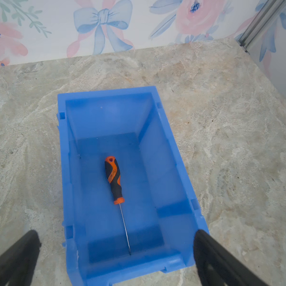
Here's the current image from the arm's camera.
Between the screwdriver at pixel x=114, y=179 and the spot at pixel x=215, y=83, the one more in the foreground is the screwdriver at pixel x=114, y=179.
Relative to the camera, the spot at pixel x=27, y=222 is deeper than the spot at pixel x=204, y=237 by 6 inches.
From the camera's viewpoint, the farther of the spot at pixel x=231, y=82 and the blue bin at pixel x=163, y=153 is the spot at pixel x=231, y=82.
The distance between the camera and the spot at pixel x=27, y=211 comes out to 9 inches.
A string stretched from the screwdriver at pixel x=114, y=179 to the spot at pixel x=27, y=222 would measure 6 inches.
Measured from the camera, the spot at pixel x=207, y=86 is 18 inches away.
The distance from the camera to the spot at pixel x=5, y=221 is 9 inches.
